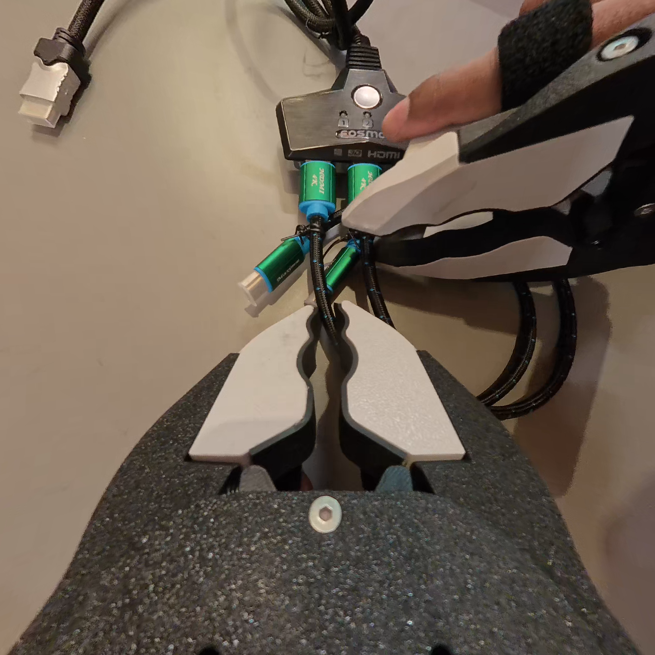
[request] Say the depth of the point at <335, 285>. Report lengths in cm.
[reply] 14.2 cm.
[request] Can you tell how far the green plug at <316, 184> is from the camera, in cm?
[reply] 14.1 cm.
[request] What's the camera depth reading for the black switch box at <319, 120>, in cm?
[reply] 14.4 cm.
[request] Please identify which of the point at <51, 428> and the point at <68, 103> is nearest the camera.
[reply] The point at <51, 428>.
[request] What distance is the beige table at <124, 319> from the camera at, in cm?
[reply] 14.4 cm.
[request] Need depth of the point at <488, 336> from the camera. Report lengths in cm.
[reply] 16.4 cm.
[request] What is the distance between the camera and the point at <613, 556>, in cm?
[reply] 14.6 cm.
